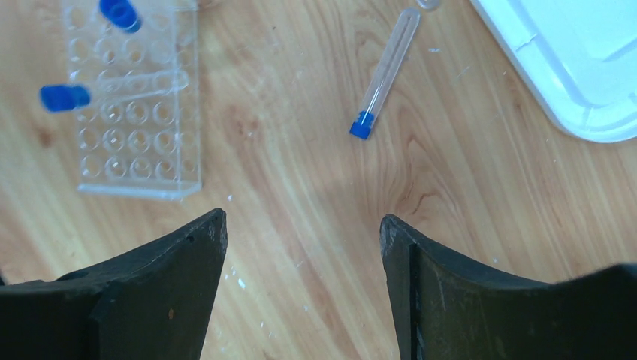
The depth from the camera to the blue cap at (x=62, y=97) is 14.9 centimetres.
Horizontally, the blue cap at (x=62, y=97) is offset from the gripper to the left.
